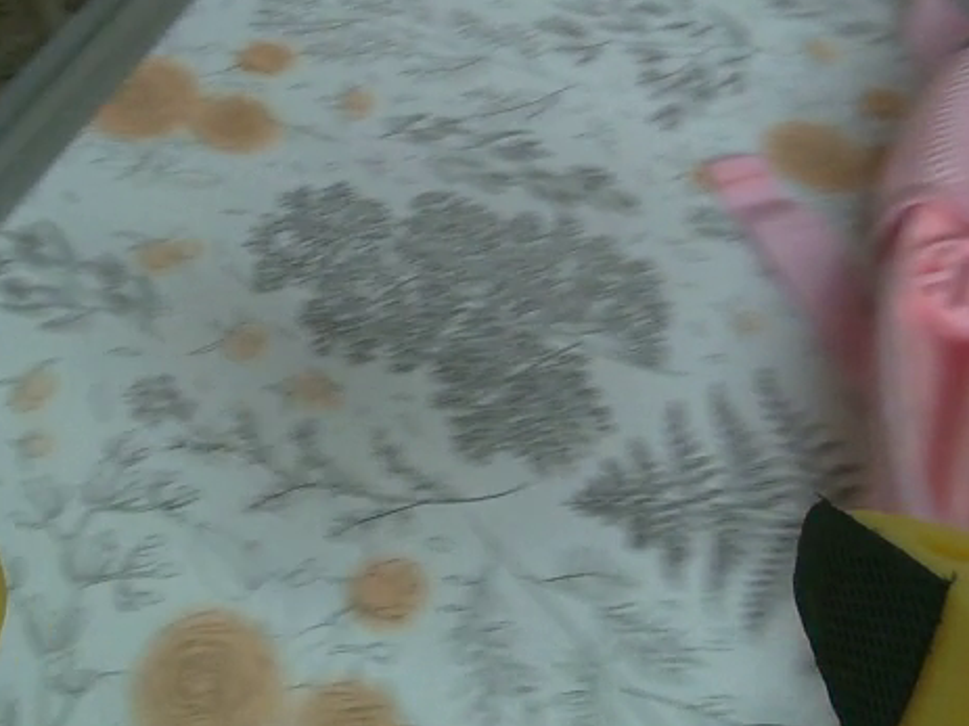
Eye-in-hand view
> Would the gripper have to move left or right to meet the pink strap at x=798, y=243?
Confirmed: right.
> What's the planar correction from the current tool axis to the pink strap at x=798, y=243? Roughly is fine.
The in-plane displacement from the gripper axis to the pink strap at x=798, y=243 amounts to 158 millimeters to the right and 63 millimeters down.
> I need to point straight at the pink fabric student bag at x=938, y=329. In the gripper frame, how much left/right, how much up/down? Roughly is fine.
Move 166 millimeters to the right and 56 millimeters down.
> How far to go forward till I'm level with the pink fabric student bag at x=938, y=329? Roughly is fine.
The pink fabric student bag at x=938, y=329: 144 millimeters.
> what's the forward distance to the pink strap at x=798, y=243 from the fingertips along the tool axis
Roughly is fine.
221 millimeters.
